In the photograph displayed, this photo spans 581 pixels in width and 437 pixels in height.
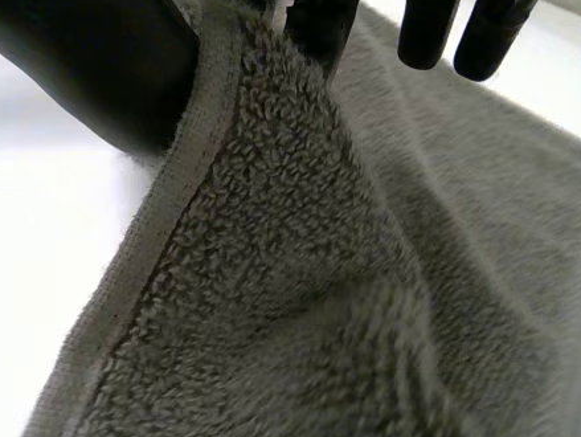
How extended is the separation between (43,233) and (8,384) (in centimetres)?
5.8

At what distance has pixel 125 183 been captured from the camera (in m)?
0.208

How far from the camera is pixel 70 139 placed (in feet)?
0.731

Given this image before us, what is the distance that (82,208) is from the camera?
0.195 m

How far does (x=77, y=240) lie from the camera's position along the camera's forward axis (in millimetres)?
184

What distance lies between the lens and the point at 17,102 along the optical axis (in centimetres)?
23.6

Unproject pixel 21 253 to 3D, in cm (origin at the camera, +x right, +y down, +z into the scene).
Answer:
(-9.3, 1.2, 17.5)

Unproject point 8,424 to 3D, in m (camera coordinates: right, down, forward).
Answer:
(-0.076, 0.055, 0.136)

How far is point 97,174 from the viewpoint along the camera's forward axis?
210mm

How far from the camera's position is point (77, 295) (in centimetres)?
16.8

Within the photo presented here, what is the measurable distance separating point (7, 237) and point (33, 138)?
0.059 metres

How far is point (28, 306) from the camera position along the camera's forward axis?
0.528 ft

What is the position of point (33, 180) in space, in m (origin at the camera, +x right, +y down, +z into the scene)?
(-0.102, -0.015, 0.200)

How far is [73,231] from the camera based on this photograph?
187 mm
